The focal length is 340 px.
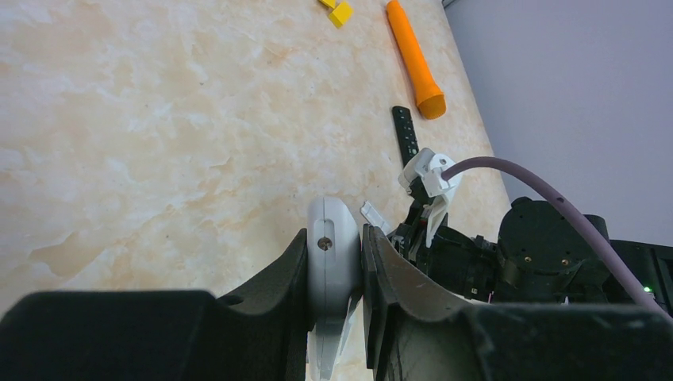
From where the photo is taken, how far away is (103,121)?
0.290 meters

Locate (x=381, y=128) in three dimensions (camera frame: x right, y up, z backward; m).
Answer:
(0.061, 0.096, -0.536)

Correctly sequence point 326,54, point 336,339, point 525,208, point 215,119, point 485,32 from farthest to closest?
point 485,32 > point 326,54 > point 215,119 > point 525,208 > point 336,339

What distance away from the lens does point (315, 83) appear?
1.544 ft

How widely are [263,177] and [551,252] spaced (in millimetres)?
277

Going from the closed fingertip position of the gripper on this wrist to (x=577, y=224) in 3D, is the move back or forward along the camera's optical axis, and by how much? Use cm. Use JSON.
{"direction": "forward", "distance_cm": 6.7}

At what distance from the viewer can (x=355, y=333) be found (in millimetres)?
400

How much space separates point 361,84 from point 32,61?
0.388m

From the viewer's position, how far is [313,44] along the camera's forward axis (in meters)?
0.490

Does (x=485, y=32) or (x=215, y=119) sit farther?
(x=485, y=32)

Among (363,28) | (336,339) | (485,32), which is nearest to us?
(336,339)

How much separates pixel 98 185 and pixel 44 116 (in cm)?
6.5

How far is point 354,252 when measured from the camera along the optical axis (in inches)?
4.83

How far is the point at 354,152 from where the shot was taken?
0.482m

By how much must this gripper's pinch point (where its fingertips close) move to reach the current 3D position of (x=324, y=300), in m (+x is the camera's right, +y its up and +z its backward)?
(-0.006, -0.017, 0.035)

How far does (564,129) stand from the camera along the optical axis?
0.720 metres

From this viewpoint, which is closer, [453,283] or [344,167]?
[453,283]

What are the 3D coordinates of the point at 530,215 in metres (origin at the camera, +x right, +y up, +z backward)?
(0.136, -0.018, -0.247)

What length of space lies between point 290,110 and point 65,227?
0.846 ft

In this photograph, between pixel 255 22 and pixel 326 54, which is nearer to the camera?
pixel 255 22

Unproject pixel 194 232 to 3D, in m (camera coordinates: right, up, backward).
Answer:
(-0.136, -0.038, -0.314)

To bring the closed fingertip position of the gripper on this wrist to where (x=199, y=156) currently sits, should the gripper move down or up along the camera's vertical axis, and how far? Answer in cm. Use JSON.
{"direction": "up", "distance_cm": 5.3}

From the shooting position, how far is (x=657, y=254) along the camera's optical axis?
271mm

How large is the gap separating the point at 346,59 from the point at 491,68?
18.34 inches

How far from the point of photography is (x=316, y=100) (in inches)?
18.19

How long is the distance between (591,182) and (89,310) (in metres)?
0.849

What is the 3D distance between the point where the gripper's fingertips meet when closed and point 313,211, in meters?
0.025
